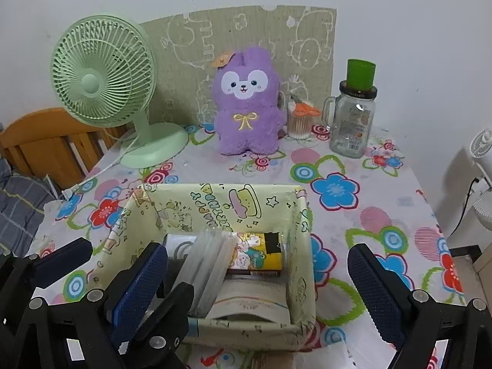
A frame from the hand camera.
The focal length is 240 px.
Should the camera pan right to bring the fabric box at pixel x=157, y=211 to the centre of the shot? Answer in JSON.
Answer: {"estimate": "no"}
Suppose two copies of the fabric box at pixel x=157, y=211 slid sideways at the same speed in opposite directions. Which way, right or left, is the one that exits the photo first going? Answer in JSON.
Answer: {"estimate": "left"}
